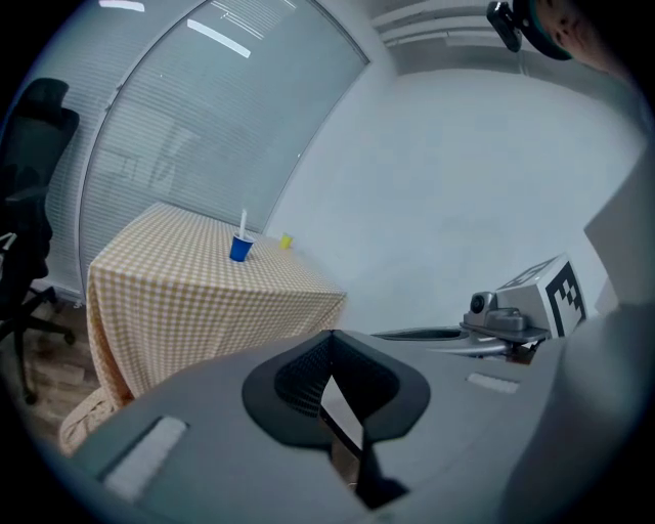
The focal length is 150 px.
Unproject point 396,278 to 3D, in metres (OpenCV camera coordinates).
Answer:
(0.267, 0.074, 0.579)

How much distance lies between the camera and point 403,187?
58.0cm

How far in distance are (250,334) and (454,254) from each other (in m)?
0.730

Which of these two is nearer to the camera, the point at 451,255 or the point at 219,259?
the point at 219,259

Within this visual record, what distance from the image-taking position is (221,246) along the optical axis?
0.473 metres

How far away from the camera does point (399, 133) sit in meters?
0.585

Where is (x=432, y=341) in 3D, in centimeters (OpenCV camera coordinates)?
(7.1, 5.6, 8.8)

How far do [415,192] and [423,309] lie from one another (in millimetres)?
459

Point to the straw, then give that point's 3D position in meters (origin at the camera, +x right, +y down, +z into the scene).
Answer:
[243,221], at (-0.278, -0.125, 0.455)

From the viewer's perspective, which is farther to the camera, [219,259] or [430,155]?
[430,155]

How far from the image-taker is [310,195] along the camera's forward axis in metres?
0.907

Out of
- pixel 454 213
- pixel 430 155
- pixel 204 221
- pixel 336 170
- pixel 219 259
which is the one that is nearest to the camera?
pixel 219 259

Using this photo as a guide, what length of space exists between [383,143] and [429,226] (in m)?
0.480

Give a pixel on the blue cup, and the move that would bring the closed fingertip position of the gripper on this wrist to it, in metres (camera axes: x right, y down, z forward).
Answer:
(241, 248), offset (-0.271, -0.089, 0.314)

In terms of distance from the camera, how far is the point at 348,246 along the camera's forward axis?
734 mm

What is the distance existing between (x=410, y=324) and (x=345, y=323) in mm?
294

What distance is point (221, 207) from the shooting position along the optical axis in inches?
28.10

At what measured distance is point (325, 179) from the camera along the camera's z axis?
84.1cm

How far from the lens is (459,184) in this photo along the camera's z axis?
447mm
